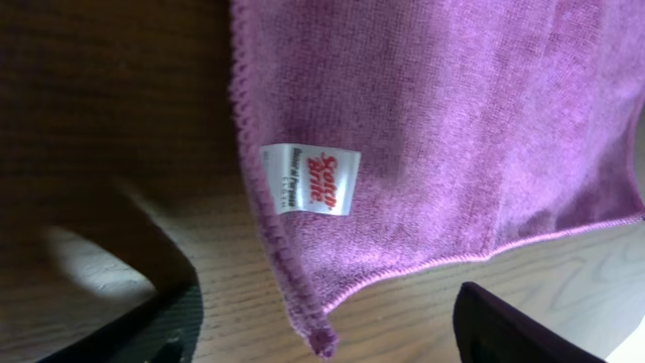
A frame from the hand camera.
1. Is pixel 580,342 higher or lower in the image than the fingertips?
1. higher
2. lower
2. lower
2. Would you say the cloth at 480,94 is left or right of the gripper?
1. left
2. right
2. right
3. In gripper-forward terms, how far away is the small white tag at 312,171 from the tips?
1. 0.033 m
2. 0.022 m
2. 0.022 m
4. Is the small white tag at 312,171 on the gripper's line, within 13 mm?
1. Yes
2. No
2. No
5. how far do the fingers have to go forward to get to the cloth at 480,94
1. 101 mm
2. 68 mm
2. 68 mm
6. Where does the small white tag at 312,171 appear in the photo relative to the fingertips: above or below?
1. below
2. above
2. above
